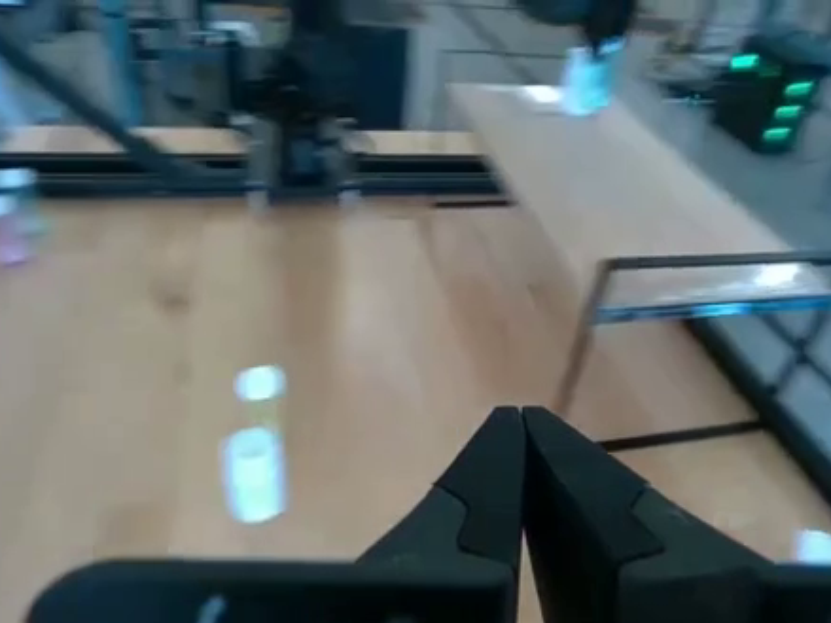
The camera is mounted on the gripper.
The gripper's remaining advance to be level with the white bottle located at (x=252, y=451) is 22.5 centimeters.
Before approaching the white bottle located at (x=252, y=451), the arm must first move 13.5 centimeters left and 14.2 centimeters down.
